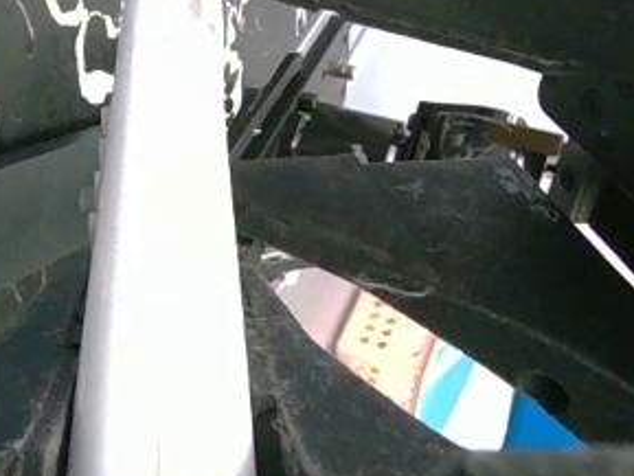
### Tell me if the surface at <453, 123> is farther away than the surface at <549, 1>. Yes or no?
yes

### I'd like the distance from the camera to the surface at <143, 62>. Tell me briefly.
From where the picture was taken, the surface at <143, 62> is about 13.8 cm away.

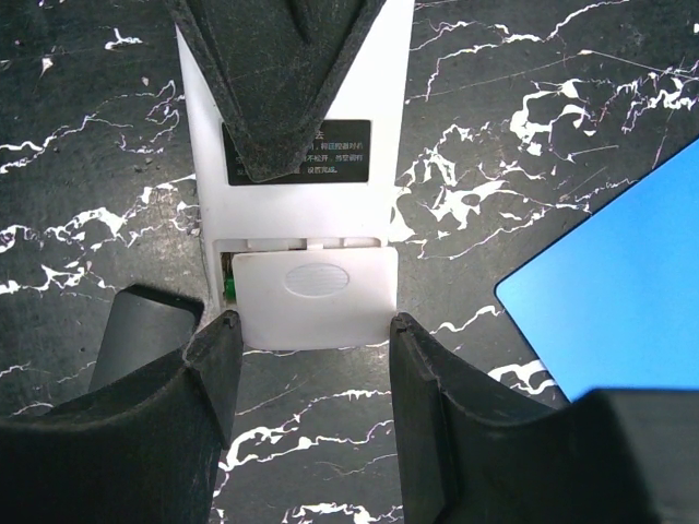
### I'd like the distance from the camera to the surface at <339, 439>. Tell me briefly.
From where the picture was taken, the surface at <339, 439> is about 25.1 cm away.

